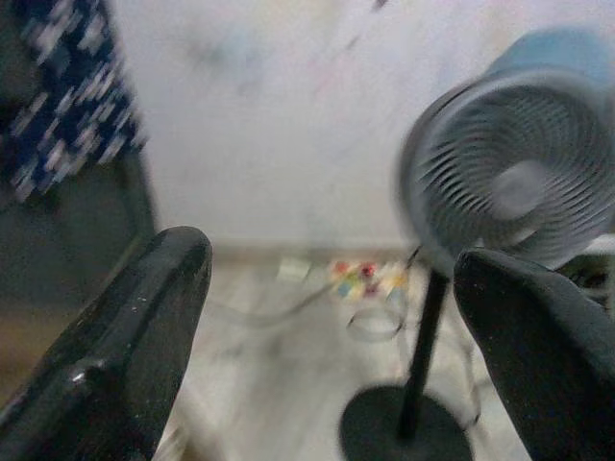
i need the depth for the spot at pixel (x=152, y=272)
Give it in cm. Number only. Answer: 7.2
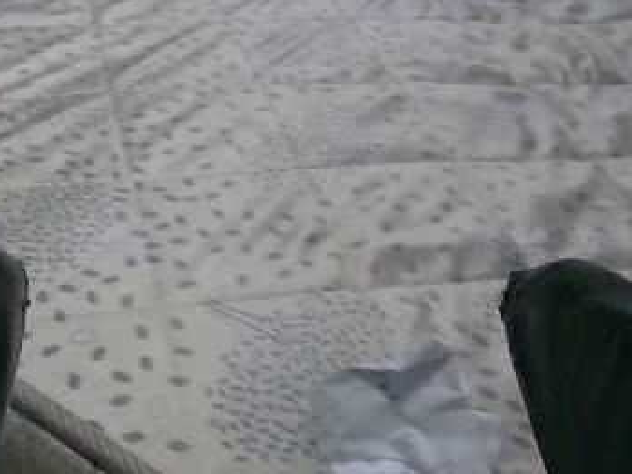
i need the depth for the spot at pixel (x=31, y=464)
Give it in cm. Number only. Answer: 27.6
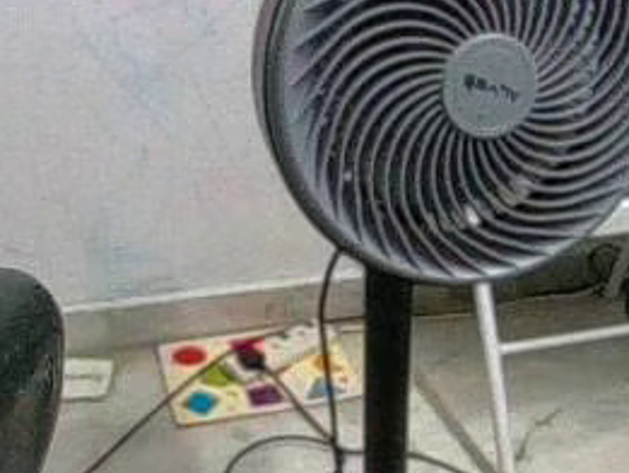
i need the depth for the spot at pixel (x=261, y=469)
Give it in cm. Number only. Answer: 121.9
